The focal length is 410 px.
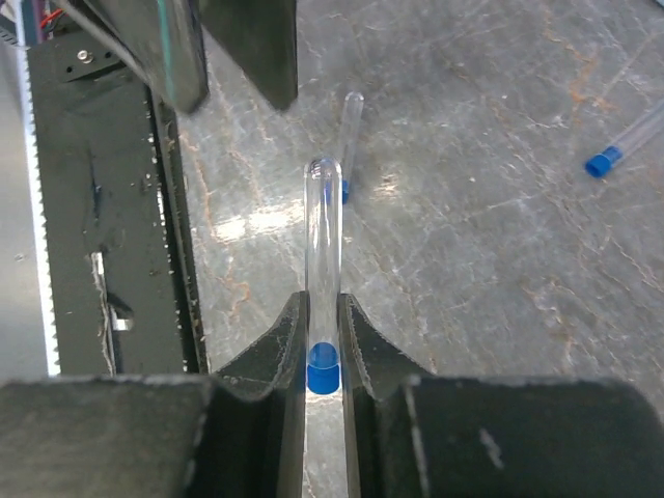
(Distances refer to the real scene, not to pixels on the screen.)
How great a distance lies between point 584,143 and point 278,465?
0.291 metres

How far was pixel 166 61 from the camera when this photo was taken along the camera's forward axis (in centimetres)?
12.6

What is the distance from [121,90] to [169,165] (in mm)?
85

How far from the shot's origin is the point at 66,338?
13.20 inches

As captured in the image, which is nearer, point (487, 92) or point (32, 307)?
point (487, 92)

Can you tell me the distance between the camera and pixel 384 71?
0.997ft

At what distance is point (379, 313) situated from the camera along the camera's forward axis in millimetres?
286

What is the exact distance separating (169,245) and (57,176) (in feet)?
0.426

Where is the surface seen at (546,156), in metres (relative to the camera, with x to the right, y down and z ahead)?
(0.146, -0.064, 0.273)

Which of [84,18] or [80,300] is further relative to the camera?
[80,300]

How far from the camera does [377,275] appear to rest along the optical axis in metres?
0.289

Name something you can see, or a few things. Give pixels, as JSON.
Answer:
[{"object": "blue-capped clear tube", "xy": [319, 240]}]

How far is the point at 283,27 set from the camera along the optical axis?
7.59 inches

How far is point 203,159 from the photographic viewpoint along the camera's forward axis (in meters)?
0.330

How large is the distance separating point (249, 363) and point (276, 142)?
0.843 ft

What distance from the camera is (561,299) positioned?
0.261 m

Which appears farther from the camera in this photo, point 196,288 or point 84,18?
point 196,288

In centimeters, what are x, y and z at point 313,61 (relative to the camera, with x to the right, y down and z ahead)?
(-1.3, -14.8, 31.7)
